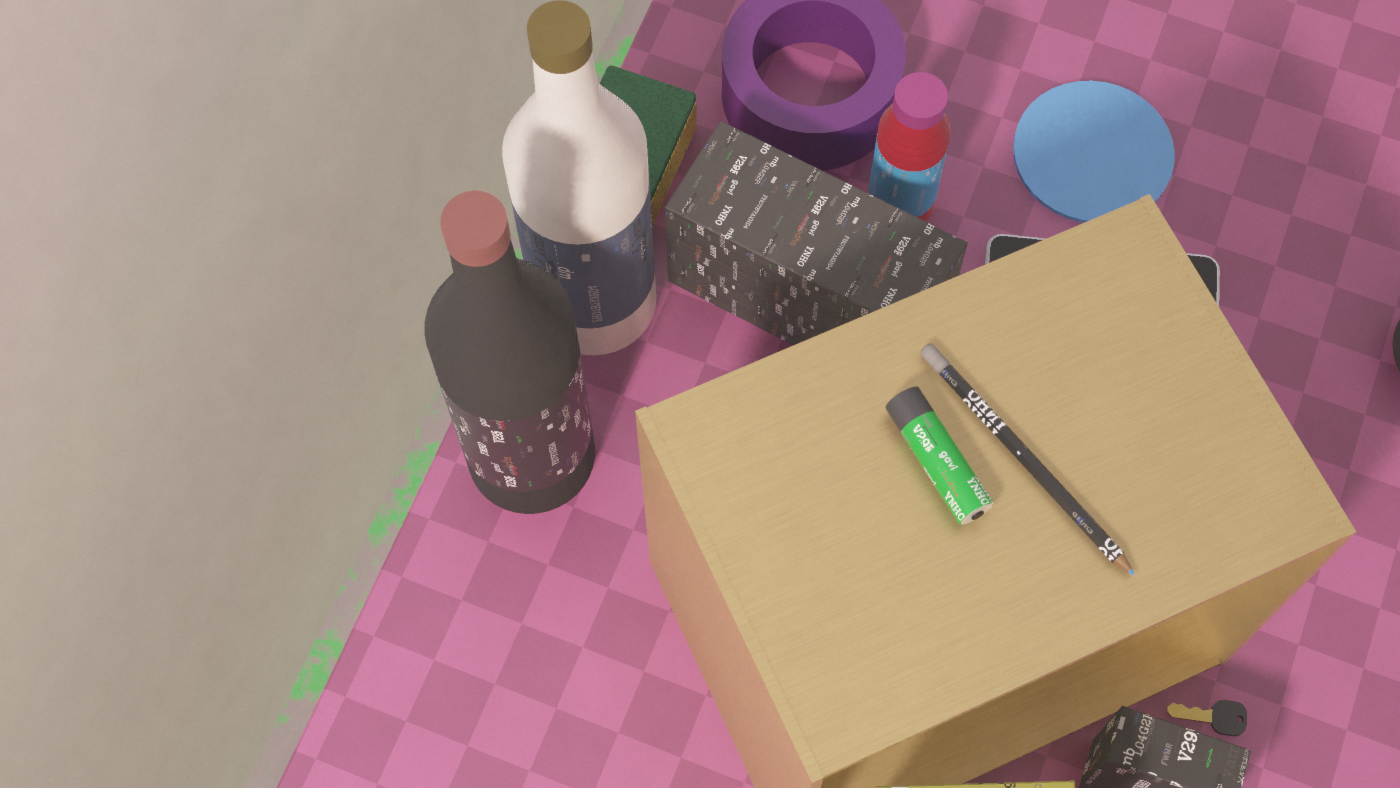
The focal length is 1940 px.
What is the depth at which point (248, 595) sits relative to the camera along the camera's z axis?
5.117 feet

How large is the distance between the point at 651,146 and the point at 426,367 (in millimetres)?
684

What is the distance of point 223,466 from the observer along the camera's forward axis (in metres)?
1.409

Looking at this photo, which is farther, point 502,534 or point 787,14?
point 787,14

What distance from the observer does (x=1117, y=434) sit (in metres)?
0.897

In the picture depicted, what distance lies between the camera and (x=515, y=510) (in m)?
1.131

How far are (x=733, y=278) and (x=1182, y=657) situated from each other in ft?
1.101

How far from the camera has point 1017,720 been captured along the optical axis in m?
1.081

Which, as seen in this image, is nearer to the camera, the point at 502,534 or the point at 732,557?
the point at 732,557

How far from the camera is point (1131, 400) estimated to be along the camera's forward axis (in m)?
0.903

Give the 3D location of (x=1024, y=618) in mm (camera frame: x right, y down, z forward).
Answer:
(145, 100, 864)

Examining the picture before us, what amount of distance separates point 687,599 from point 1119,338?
26.3 cm

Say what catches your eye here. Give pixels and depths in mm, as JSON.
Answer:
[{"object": "bottle", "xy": [509, 364], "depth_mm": 949}]

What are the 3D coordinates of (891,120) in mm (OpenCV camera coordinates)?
(110, -157, 1112)

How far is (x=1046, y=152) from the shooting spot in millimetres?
1219

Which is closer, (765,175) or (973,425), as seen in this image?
(973,425)

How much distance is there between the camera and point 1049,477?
2.892 ft

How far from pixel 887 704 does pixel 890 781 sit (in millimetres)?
234
